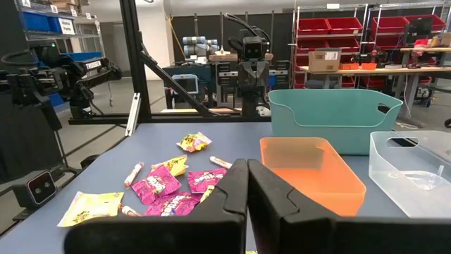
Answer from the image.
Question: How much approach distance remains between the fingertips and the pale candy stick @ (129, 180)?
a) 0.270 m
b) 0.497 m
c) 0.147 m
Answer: a

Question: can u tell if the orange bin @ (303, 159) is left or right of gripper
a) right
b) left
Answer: a

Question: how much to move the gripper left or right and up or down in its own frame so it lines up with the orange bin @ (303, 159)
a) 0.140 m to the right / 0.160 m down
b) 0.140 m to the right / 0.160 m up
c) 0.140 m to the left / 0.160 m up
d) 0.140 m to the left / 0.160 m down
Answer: a

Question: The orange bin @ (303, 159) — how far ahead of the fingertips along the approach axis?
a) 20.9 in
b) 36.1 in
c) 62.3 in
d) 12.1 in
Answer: d

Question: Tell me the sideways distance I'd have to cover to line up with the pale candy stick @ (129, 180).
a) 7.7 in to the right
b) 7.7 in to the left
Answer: b

